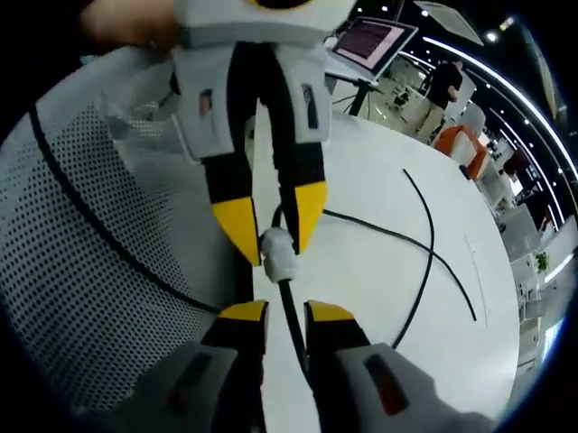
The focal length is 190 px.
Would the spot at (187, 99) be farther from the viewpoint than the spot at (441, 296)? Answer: no
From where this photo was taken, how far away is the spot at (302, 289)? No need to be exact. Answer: approx. 22cm
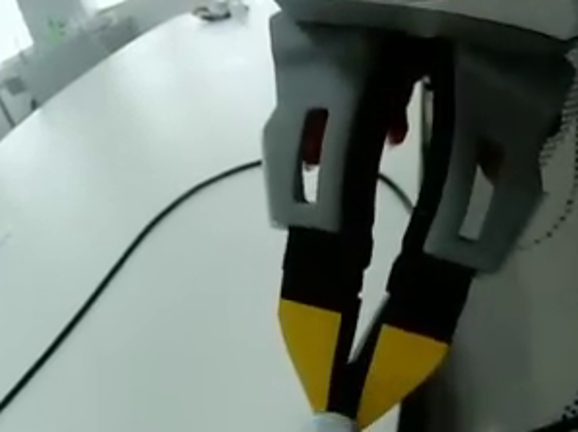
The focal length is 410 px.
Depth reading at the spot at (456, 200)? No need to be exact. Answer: approx. 10cm
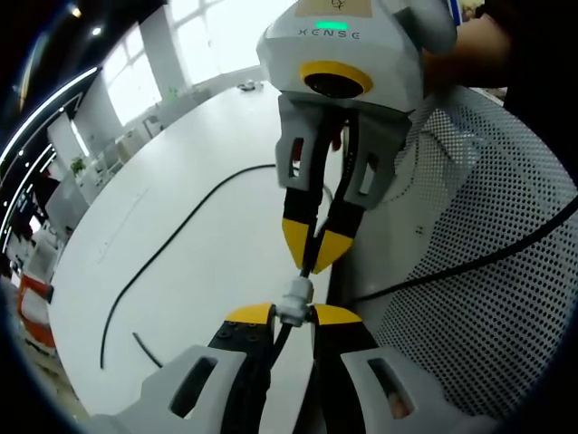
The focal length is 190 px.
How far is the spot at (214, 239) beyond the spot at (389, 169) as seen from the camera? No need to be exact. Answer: approx. 21cm
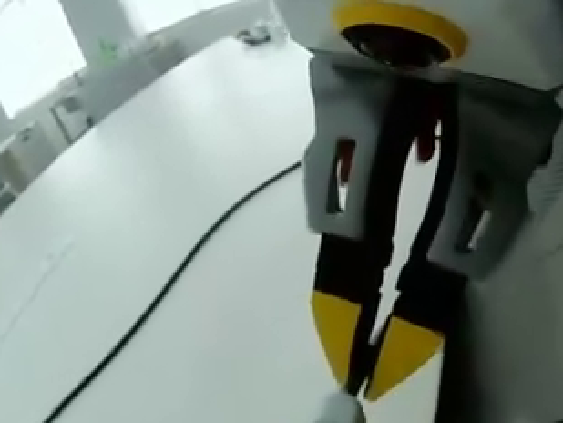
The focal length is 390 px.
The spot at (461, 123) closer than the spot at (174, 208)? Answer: yes
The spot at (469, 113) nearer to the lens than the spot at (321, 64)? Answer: yes
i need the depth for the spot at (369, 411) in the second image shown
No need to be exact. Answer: approx. 12cm
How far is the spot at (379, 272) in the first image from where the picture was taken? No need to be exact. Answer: approx. 25cm
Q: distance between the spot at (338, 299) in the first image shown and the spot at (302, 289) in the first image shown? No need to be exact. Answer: approx. 5cm
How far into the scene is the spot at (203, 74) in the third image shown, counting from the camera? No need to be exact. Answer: approx. 187cm
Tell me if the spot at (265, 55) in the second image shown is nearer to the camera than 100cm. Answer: yes
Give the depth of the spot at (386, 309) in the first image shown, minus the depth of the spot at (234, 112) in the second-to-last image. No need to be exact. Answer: -60cm
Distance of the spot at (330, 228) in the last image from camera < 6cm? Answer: no
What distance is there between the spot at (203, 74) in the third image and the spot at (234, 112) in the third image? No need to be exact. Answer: approx. 198cm
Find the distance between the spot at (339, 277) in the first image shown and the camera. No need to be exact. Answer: approx. 24cm
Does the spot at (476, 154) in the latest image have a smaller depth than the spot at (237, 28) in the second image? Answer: yes
